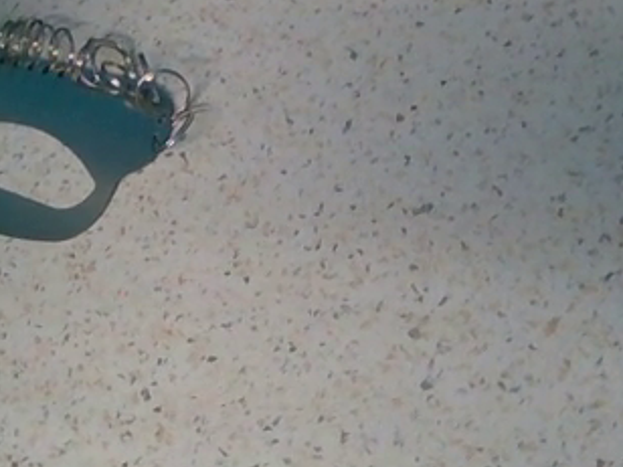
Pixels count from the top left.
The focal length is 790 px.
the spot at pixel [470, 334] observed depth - 260 mm
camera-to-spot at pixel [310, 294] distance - 283 mm
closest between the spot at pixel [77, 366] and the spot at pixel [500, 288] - the spot at pixel [500, 288]
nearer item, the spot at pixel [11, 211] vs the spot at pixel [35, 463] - the spot at pixel [35, 463]
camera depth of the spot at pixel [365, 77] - 309 mm
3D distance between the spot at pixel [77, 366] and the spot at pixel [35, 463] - 38 mm
